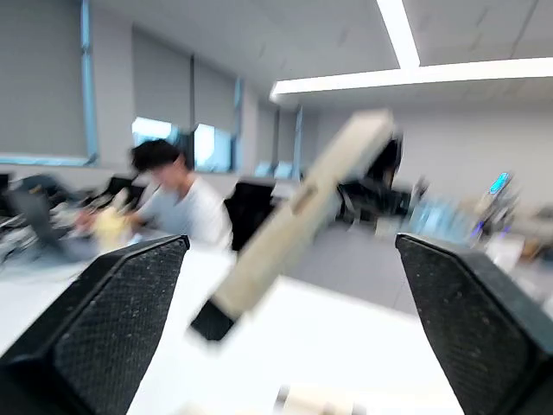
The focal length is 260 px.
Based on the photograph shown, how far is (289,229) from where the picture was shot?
0.238 m

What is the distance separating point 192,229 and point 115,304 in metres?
1.047

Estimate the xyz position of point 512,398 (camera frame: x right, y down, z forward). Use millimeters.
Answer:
(43, 33, 48)

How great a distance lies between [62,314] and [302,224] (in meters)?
0.197

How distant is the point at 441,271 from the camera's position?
7.1 cm

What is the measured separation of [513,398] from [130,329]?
8.4cm

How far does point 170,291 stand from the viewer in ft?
0.288

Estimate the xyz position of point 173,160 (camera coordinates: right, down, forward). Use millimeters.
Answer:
(-423, -243, 1005)

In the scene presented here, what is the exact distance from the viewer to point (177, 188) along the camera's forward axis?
3.456ft

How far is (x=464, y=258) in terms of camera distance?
6.6 cm

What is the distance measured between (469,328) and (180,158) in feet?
3.622

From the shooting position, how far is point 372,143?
0.870 feet

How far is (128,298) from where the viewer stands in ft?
0.213

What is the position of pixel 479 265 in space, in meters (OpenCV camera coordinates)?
(0.047, 0.010, 0.063)

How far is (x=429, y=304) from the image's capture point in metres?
0.078

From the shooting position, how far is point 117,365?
2.40 inches

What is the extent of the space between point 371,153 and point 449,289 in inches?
8.79

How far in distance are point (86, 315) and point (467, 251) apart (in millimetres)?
90
